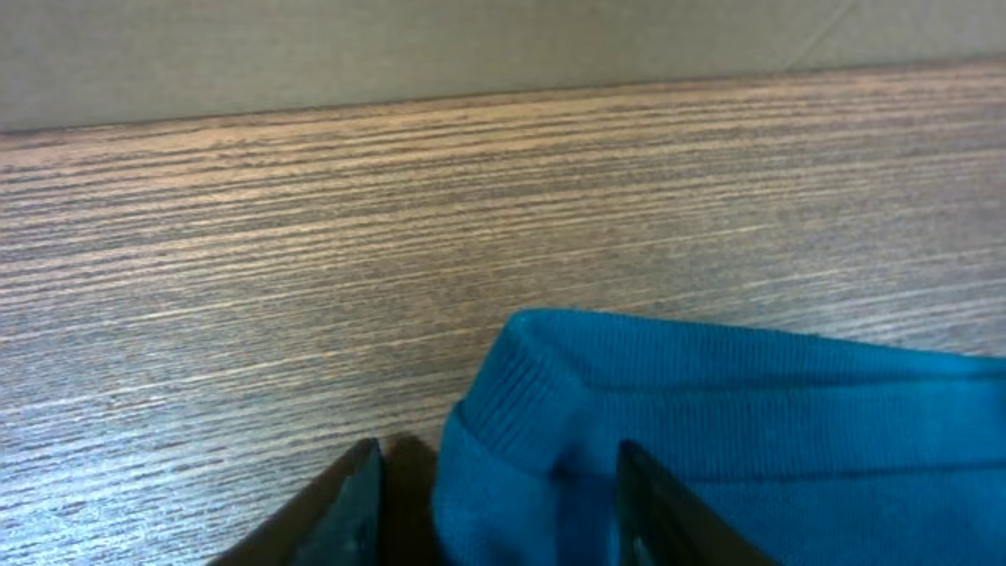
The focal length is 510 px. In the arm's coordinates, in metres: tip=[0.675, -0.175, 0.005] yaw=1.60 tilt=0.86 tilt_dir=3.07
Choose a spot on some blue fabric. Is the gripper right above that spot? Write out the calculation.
Blue fabric: at (833, 437)
Where the gripper would land: (498, 464)
Gap right in the image ≈ 0.070 m
Gap up in the image ≈ 0.007 m
Image right, in the arm's axes = (cos(yaw), sin(yaw)) = (cos(1.60), sin(1.60)) = (-0.029, 1.000)
Image up, in the arm's axes = (-sin(yaw), cos(yaw)) = (-1.000, -0.029)
Move = gap right × image right + gap up × image up = 0.070 × (-0.029, 1.000) + 0.007 × (-1.000, -0.029) = (-0.009, 0.070) m
Target = tip + move = (0.675, -0.175) + (-0.009, 0.070) = (0.666, -0.105) m
Length of the move = √((-0.009)² + 0.070²) = 0.071 m
Lined up (within 0.02 m)? 0.071 ≥ 0.02, so no
